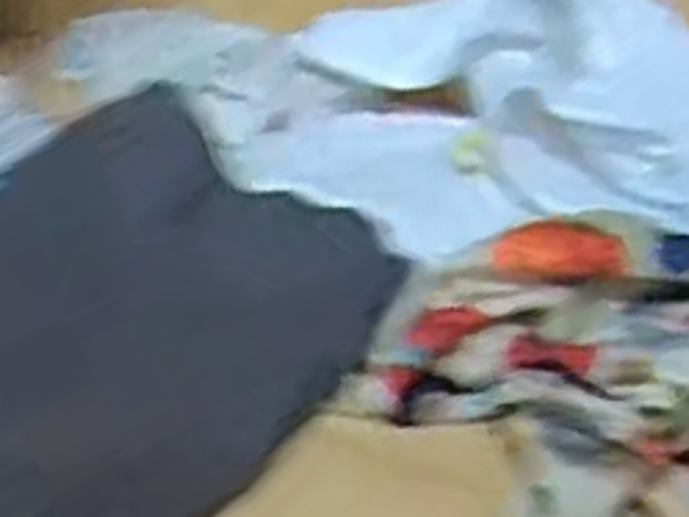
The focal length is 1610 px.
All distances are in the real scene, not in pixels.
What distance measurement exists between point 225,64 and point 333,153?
8.0cm

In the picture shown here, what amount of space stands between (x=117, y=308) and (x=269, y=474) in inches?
4.02

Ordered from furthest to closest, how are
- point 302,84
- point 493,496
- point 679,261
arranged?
point 302,84, point 679,261, point 493,496

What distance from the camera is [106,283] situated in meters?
0.650

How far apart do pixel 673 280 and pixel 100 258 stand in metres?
0.229

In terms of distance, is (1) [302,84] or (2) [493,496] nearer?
(2) [493,496]

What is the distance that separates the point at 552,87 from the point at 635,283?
0.128 m

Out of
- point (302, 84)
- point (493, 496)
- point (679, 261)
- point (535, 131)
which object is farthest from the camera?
point (302, 84)

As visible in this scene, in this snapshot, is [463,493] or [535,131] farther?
[535,131]

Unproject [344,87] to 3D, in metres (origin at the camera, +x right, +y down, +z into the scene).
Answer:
(0.000, -0.084, 0.795)

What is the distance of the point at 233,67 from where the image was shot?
2.774 ft

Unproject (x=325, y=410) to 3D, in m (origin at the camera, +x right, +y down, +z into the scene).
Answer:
(-0.007, 0.058, 0.614)

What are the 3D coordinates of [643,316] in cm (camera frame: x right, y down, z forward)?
(11.8, 2.3, 63.8)

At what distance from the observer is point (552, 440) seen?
575mm

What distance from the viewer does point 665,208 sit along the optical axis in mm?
742

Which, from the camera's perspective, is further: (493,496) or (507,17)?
(507,17)

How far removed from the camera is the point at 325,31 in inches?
33.44

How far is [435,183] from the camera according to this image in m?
0.756

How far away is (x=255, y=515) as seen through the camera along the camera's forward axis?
0.570m

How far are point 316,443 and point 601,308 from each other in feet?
0.418

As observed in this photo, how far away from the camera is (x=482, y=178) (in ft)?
2.409

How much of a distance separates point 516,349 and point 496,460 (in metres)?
0.045

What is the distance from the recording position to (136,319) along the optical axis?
2.096 feet
